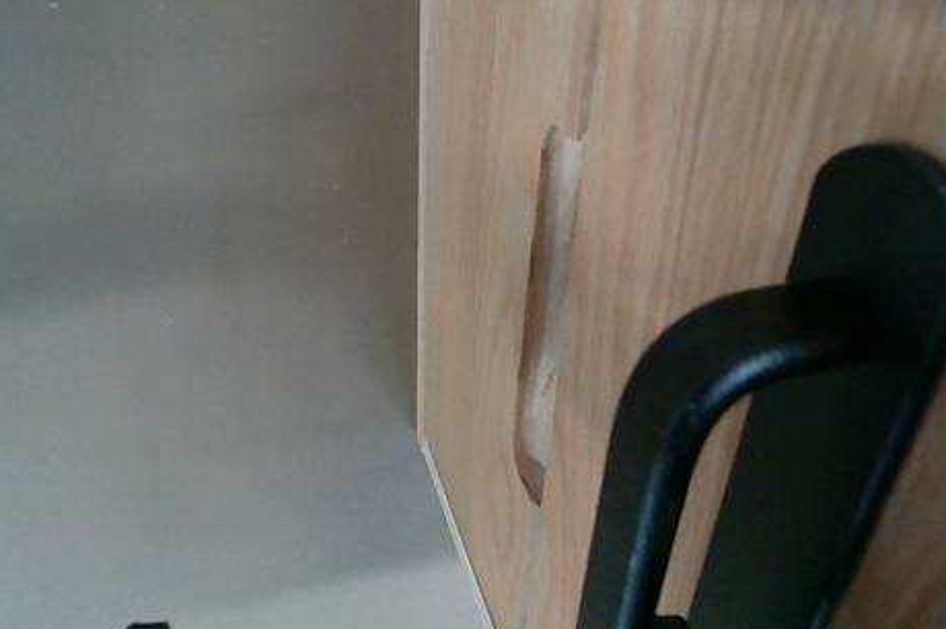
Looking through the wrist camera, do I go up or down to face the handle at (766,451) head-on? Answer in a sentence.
To line up on the handle at (766,451), the camera view shows the gripper should go up.

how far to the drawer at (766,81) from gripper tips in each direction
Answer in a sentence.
The gripper-frame move from the fingertips to the drawer at (766,81) is 62 millimeters to the right, 99 millimeters up and 17 millimeters back.

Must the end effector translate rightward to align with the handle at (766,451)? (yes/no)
Yes.

